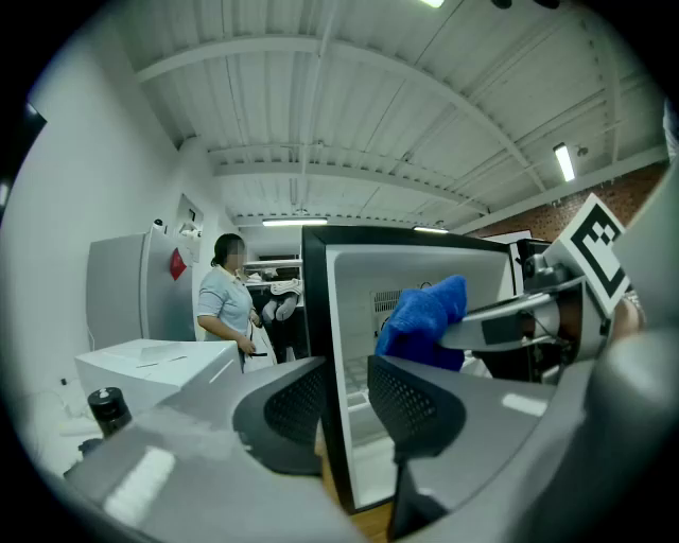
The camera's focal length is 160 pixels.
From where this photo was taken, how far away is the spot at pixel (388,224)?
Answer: 385.5 cm from the camera.
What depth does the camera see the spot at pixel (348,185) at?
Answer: Maybe 243.1 cm.
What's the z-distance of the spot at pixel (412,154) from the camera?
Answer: Close to 179.3 cm.
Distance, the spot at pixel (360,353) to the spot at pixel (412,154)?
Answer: About 251.3 cm.
